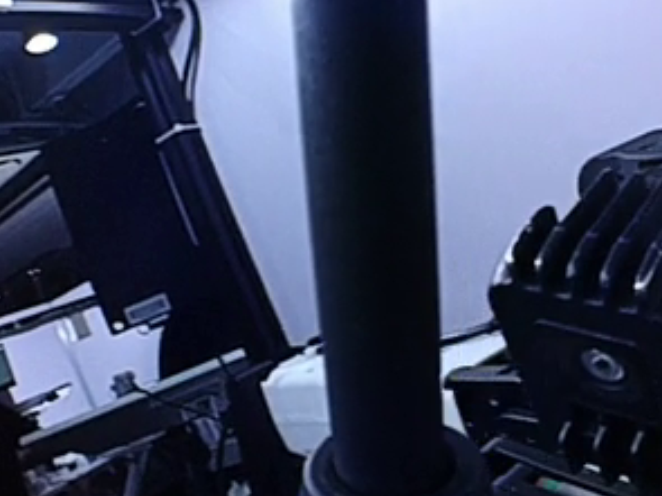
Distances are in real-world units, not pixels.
the point at (485,279) distance from the point at (452,30) = 0.190 meters
the point at (14,252) camera depth = 4.351 meters
the point at (86,221) depth (from camera) = 0.827 meters
nearest pick (the point at (452,30), the point at (640,416)) = The point at (640,416)
depth of the point at (485,279) = 0.578 meters
viewer distance to the point at (263,335) = 0.681 meters
real distance the point at (640,416) to the point at (14,252) = 4.662 meters
